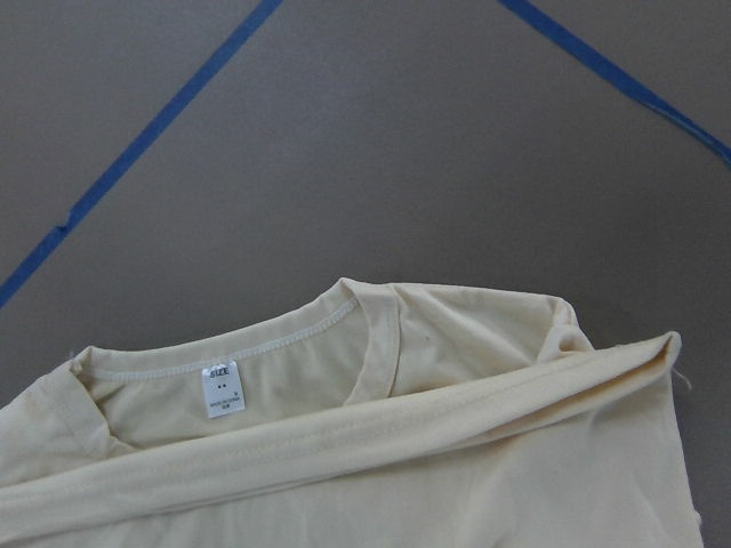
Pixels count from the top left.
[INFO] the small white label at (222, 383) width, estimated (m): 0.02
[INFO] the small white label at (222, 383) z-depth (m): 0.28
